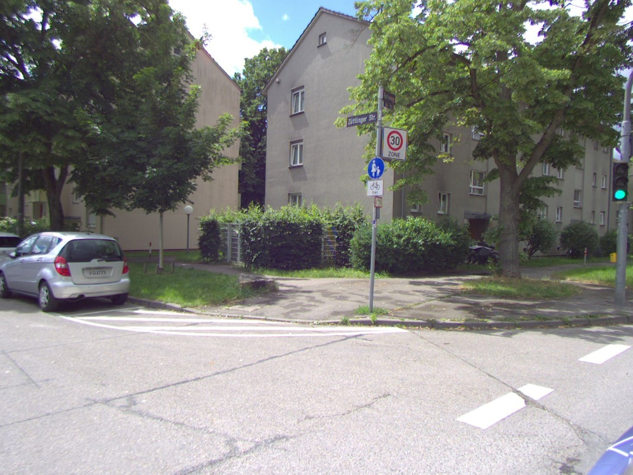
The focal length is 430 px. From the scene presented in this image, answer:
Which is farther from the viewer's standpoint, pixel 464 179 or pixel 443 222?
pixel 464 179

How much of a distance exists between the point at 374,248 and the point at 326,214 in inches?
177

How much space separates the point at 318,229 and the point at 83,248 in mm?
8838

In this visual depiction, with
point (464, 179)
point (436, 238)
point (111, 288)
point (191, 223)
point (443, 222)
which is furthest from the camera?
point (191, 223)

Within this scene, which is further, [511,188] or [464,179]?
[464,179]

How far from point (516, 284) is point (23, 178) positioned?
1833 cm

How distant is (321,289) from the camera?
36.9 ft

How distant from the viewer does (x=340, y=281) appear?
12.6 meters

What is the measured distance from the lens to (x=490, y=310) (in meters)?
8.61

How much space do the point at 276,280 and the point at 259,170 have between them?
30.9 metres

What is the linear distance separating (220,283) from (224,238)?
30.4 ft

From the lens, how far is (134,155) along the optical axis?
13.1m

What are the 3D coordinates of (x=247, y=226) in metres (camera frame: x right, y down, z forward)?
(-2.59, -0.40, 15.98)

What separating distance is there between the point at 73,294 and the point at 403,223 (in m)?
11.4

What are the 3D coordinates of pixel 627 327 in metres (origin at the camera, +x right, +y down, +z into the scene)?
(5.35, 1.49, 7.95)

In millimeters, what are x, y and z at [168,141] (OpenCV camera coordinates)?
(-4354, -2709, 12290)

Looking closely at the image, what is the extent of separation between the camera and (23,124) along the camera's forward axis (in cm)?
1376

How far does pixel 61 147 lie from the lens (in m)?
13.1

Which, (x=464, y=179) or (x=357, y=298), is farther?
(x=464, y=179)

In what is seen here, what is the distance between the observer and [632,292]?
12.1m

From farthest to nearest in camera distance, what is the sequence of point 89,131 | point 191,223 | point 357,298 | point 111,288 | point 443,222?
point 191,223 → point 443,222 → point 89,131 → point 357,298 → point 111,288

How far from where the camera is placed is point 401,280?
1330 centimetres

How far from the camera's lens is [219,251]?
63.3 feet
